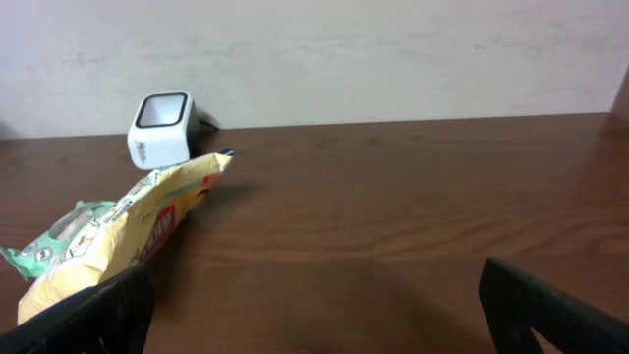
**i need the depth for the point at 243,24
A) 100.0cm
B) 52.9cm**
B)

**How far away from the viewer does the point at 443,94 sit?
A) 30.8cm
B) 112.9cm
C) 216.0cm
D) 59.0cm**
D)

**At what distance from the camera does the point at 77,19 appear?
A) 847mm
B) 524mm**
B)

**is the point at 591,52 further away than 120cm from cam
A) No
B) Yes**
A)

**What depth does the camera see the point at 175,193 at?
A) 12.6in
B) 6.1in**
A)

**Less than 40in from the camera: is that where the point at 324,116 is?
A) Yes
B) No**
A)

